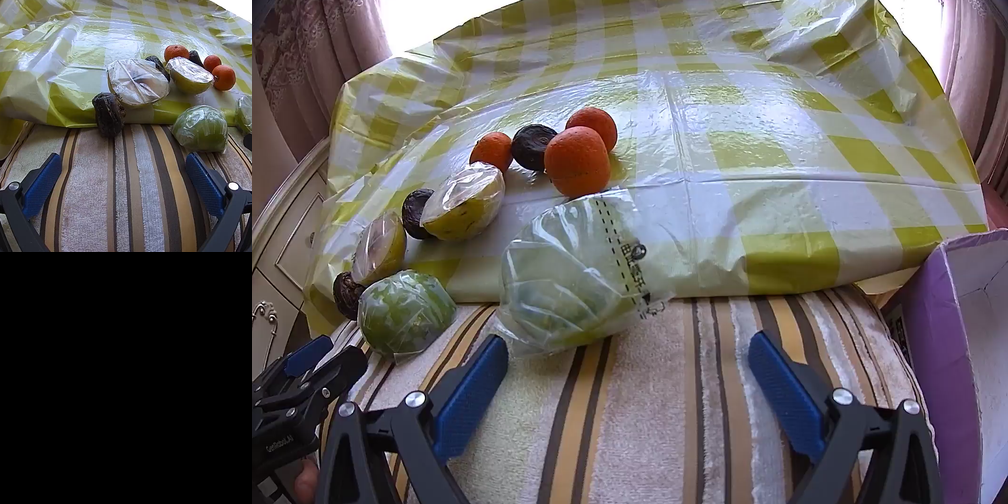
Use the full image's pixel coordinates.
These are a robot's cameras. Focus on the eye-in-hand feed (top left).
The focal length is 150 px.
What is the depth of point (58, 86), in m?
0.150
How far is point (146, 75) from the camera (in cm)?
15.0
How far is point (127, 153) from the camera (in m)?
0.117
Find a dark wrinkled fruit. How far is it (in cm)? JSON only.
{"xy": [109, 115], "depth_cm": 11.8}
